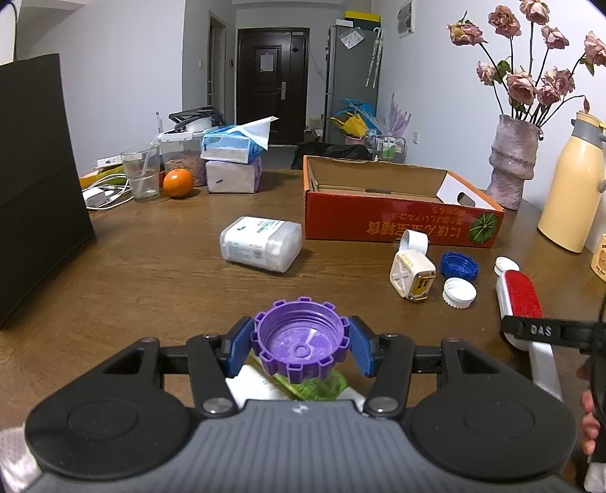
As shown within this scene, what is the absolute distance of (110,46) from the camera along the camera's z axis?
1.808m

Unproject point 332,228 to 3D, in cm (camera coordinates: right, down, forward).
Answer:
(4.2, -3.4, 39.1)

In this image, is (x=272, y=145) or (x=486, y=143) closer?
(x=486, y=143)

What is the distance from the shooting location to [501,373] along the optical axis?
2.46 inches

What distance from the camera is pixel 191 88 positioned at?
2470mm

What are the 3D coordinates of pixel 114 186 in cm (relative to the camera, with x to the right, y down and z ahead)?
(-45.9, -16.2, 57.2)

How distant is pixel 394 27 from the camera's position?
192.6 centimetres

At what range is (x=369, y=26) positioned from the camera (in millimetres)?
2309

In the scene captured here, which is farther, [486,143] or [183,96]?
[183,96]

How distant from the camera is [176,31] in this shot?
187.5 cm

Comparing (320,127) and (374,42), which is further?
(320,127)

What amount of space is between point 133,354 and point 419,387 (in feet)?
0.692

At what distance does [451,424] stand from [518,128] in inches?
29.41

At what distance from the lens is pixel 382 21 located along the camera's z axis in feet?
7.248

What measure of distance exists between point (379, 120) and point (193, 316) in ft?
9.646

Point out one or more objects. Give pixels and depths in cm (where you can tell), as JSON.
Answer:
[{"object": "purple ridged cap", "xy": [300, 337], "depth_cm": 14.5}, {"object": "glass", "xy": [141, 173]}, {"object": "black box", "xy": [38, 189]}, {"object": "wooden table", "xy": [151, 273], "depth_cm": 31.6}, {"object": "white plastic container", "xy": [261, 242], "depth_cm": 31.1}]

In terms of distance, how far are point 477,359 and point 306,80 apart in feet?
16.047

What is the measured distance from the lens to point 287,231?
331mm
